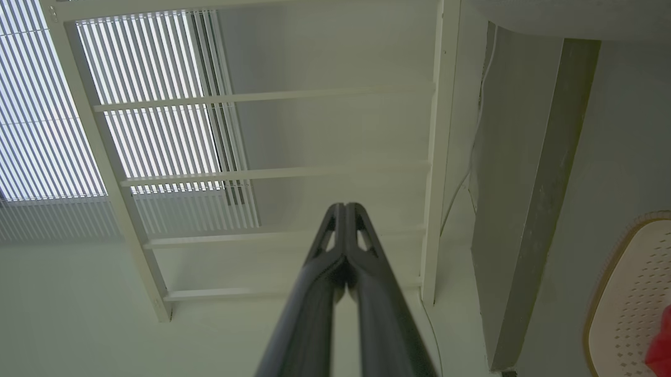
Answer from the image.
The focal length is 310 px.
(1) How far away does the spot at pixel column 187, row 342 sit from the point where this was shot (centimetres)?
Solution: 98
(2) What depth would a depth sensor at the camera report for the spot at pixel column 634, row 139 (centimetres)?
Solution: 46
(3) dist the spot at pixel column 507, row 146 to the spot at pixel column 147, row 200 (centimetres)?
Solution: 108
(4) Estimate depth: the spot at pixel column 21, row 189. (in centimetres)
Solution: 104
(5) Judging by depth only, is the spot at pixel column 507, row 146 nearer to the viewer than the spot at pixel column 430, row 306?
Solution: Yes.
(6) Measure how far the spot at pixel column 367, row 36 and the spot at pixel column 187, row 342 are from each other. (in centimetres)
Solution: 111
